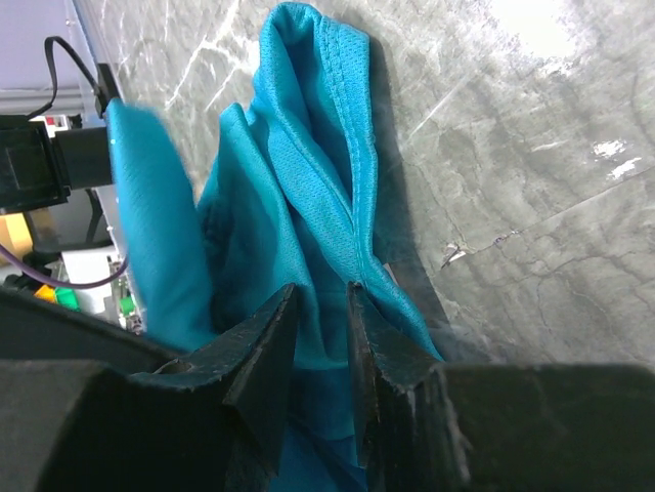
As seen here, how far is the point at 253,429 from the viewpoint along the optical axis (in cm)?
7.8

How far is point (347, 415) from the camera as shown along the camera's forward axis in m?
0.154

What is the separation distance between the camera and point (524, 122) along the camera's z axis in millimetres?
86

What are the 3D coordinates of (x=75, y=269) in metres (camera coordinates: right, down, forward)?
(-1.435, 0.139, 2.193)

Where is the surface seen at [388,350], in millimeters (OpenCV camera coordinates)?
(11, 23, 86)

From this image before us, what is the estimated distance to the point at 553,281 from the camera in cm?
9.0

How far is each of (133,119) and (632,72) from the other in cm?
14.2

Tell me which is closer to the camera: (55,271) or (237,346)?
(237,346)

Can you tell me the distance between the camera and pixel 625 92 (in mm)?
70

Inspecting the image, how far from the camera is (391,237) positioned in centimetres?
13.1

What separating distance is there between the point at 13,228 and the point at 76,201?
0.344 metres

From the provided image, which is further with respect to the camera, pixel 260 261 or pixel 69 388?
pixel 260 261

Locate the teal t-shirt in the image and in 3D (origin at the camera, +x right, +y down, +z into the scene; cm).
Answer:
[308, 154], at (-0.9, -2.9, 13.3)

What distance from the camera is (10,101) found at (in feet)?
2.091

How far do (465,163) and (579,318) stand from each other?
0.145ft

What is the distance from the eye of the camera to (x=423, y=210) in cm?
11.6

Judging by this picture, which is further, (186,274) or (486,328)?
(186,274)
